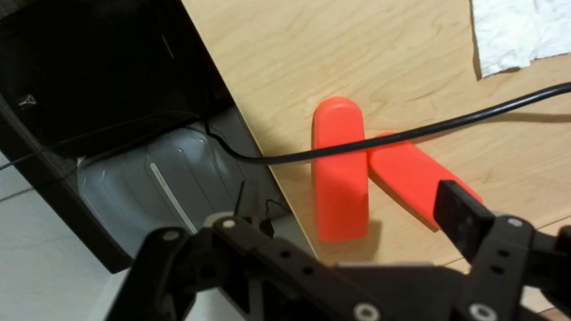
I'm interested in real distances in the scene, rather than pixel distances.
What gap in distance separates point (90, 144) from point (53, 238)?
1.159 ft

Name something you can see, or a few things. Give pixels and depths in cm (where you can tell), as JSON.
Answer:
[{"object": "orange blocks", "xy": [341, 192], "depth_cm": 24.7}, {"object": "desk", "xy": [276, 67], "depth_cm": 22.6}, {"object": "cable", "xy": [401, 135]}]

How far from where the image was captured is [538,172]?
27.9cm

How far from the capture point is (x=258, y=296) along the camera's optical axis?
9.8cm

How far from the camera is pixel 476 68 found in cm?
23.8

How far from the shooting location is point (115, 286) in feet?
3.391

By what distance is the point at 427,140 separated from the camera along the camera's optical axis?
258 millimetres

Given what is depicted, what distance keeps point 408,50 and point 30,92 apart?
84.1cm

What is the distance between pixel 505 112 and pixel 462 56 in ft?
0.165

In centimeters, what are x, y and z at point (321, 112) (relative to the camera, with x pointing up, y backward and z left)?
(3.4, -22.8, -2.4)

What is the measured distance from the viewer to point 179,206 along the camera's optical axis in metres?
0.874

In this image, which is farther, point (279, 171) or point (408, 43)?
point (279, 171)

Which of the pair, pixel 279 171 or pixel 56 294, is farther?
pixel 56 294

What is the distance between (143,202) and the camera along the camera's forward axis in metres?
0.867

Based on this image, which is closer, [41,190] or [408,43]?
[408,43]

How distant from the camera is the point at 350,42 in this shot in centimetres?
22.4

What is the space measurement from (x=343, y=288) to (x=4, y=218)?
1.059 meters

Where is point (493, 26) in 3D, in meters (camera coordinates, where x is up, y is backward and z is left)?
(0.093, -0.225, -0.141)
